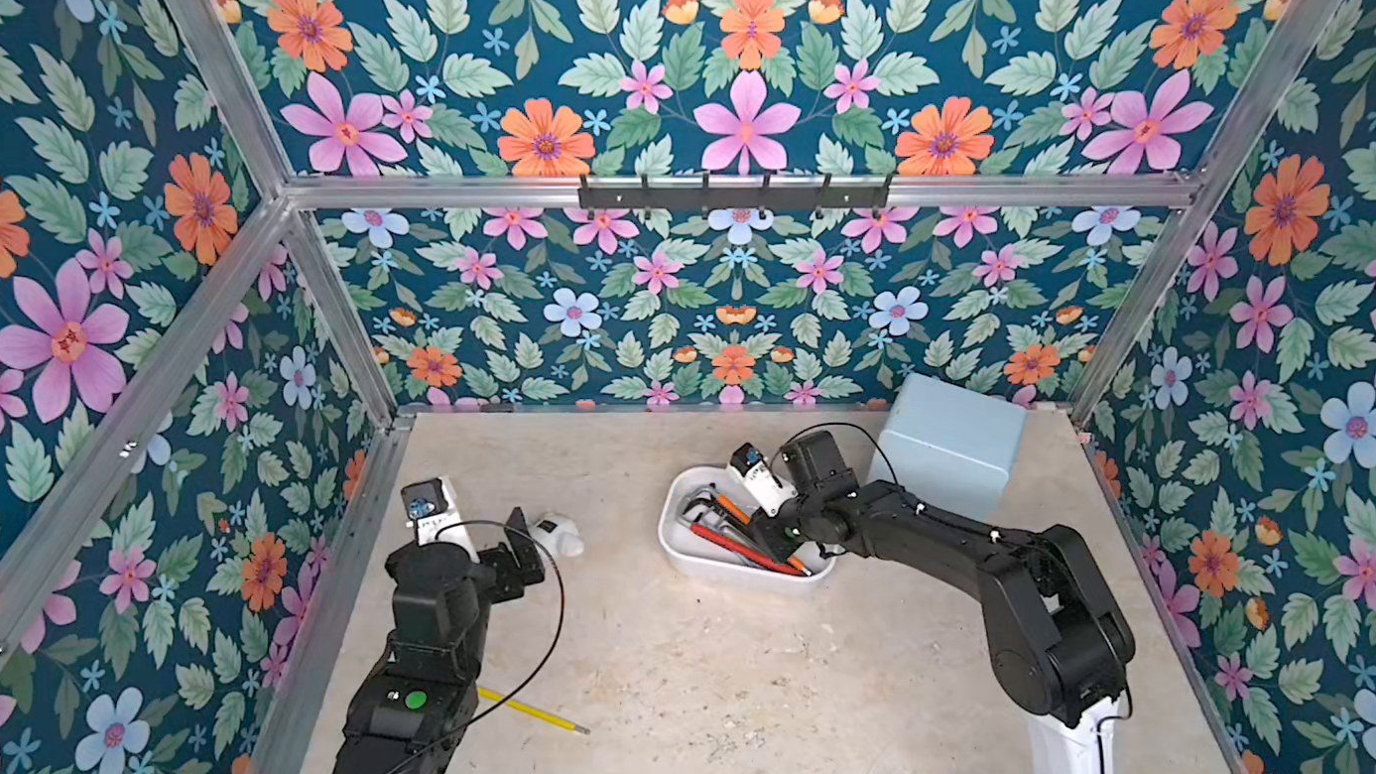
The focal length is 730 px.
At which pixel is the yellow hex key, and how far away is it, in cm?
(490, 696), 91.3 cm
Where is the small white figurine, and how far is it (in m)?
(558, 531), 1.028 m
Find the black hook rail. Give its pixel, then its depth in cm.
(662, 192), 93.4 cm
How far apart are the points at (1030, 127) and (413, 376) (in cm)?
98.0
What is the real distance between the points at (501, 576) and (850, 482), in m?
0.390
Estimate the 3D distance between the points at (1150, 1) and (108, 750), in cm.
132.9
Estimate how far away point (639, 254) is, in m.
1.041
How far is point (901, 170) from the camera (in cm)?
94.9
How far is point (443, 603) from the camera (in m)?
0.571
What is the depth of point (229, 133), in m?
0.871
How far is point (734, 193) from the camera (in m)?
0.949
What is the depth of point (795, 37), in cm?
82.0
